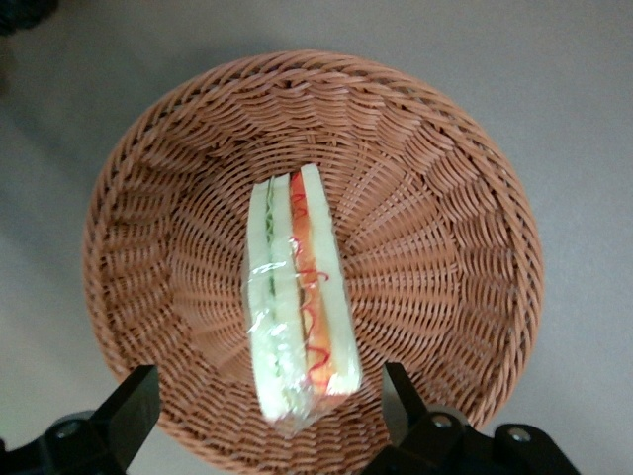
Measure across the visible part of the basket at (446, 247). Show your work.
Real size ~ 28.6 cm
Edges: (97, 337), (521, 186)
Apparent size = sqrt((521 - 97)**2 + (337 - 186)**2) = 450 px
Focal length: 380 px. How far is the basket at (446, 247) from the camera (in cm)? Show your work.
Depth = focal length * real size / apparent size = 380 * 28.6 / 450 = 24.2 cm
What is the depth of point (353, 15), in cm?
24.8
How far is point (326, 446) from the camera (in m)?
0.29
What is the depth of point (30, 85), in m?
0.29
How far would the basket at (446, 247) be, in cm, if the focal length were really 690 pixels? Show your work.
Depth = focal length * real size / apparent size = 690 * 28.6 / 450 = 43.9 cm
